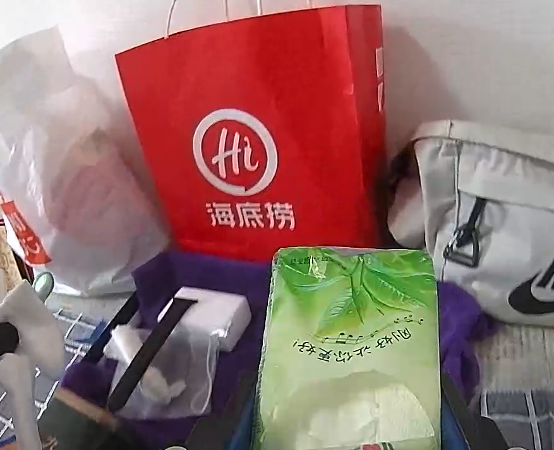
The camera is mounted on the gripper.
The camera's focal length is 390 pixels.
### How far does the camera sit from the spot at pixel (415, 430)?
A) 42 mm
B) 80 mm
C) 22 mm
B) 80 mm

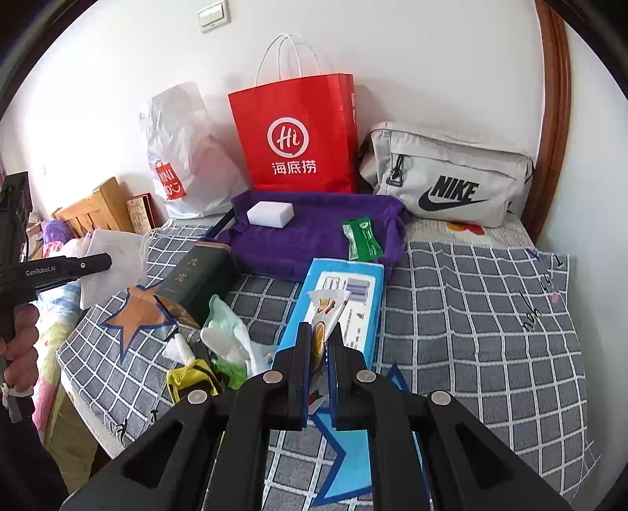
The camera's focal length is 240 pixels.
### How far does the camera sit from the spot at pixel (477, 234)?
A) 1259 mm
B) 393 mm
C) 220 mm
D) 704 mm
B) 393 mm

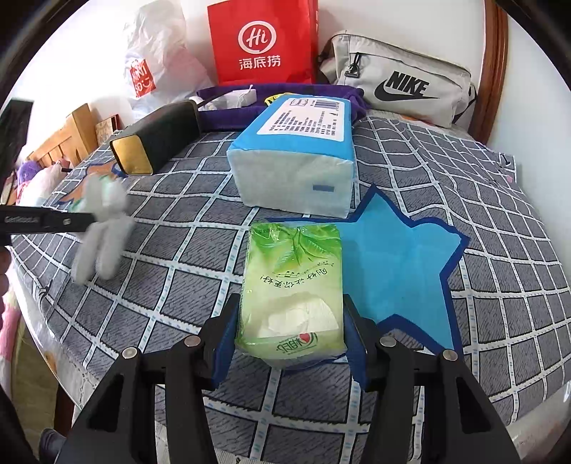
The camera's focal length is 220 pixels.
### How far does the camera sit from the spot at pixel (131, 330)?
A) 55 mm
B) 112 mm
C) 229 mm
B) 112 mm

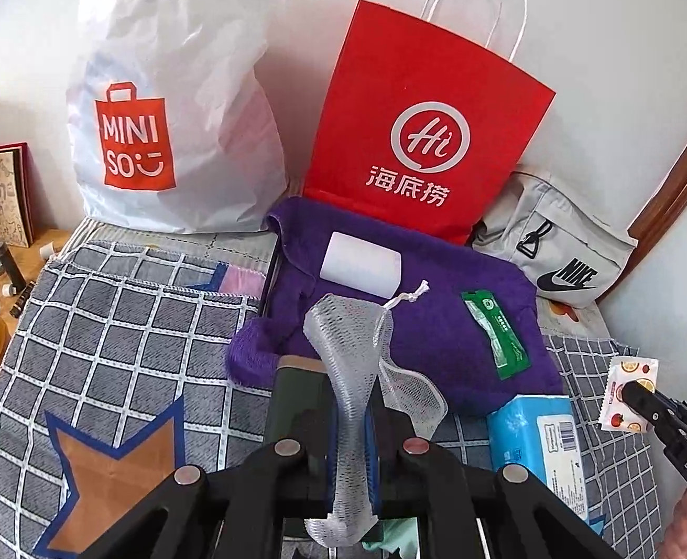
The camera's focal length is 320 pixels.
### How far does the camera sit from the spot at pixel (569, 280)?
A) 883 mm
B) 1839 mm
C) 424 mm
C) 424 mm

